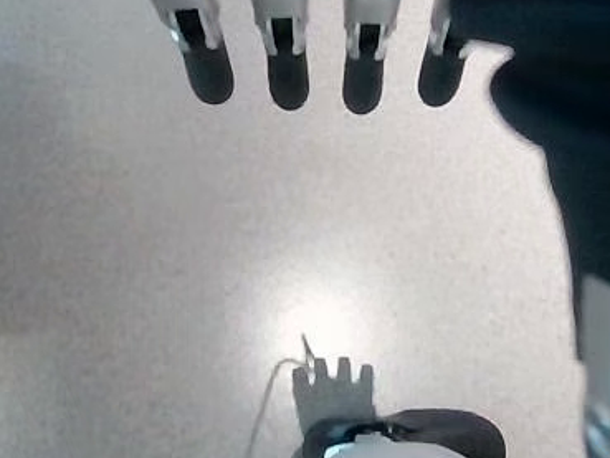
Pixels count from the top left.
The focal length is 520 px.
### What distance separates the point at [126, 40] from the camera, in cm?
68.5

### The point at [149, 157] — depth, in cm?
62.1

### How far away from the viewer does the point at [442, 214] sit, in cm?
58.4

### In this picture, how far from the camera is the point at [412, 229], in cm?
57.8

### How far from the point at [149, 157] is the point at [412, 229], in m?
0.315

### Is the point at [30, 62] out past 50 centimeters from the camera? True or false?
true

